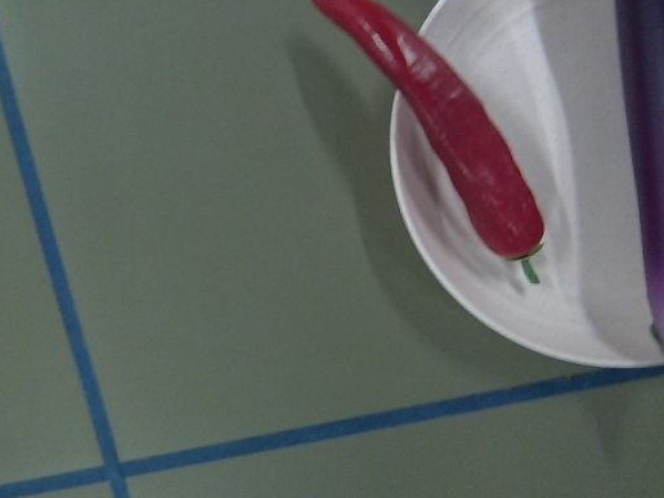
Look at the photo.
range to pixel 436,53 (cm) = 29.5
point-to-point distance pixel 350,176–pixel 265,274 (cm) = 7.4
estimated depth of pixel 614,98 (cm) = 32.2
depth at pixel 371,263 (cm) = 33.9
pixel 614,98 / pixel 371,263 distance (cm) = 15.5
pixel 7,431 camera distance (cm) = 35.7
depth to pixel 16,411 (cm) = 35.6
